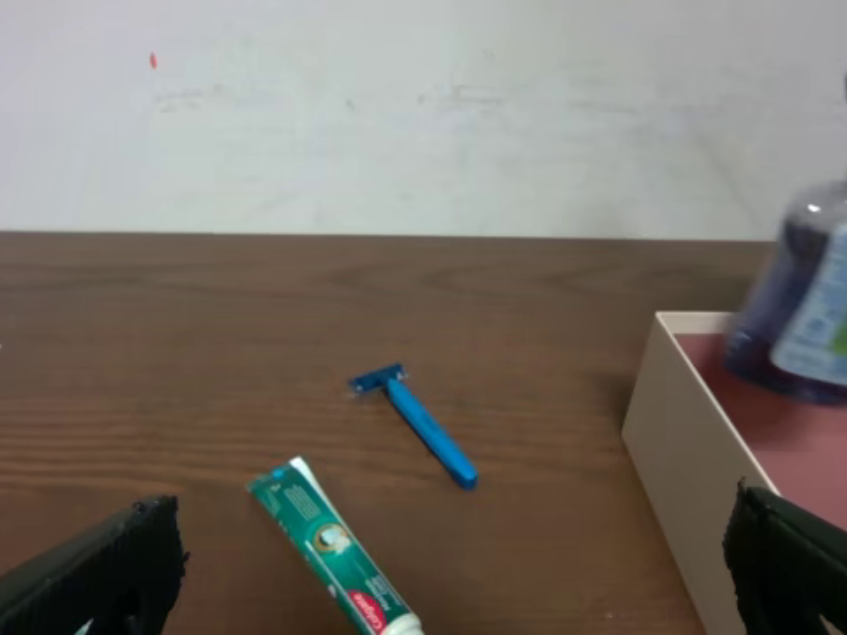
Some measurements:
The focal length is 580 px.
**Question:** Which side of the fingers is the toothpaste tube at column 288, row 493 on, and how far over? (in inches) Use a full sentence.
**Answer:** To be in line with the toothpaste tube, the fingertips should slide 3.1 inches left.

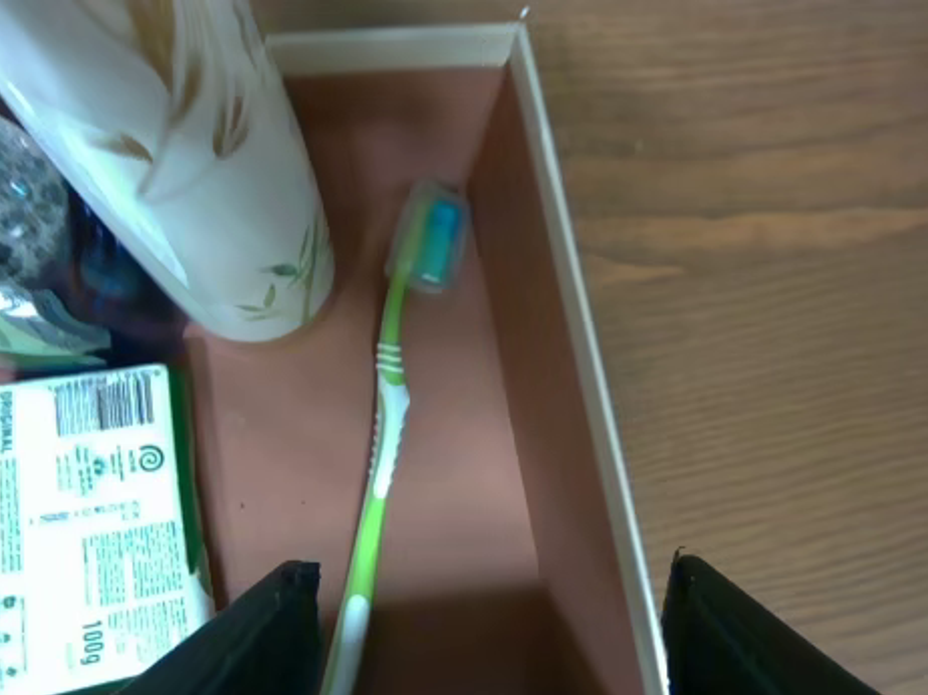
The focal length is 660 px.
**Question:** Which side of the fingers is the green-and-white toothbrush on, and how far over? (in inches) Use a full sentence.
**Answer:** To be in line with the green-and-white toothbrush, the fingertips should slide 0.7 inches left.

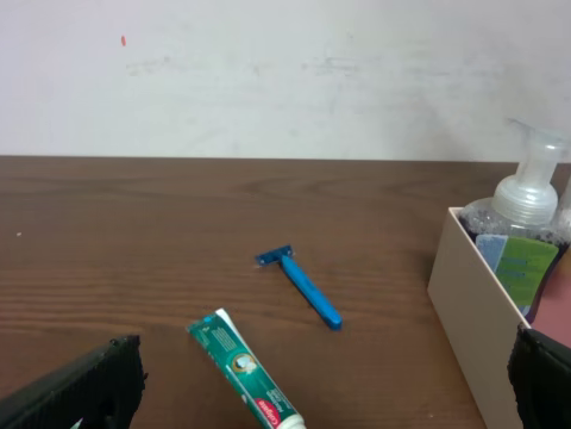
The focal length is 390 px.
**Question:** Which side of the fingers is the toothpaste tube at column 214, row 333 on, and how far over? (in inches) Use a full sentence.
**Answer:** To be in line with the toothpaste tube at column 214, row 333, the fingertips should slide 3.1 inches left.

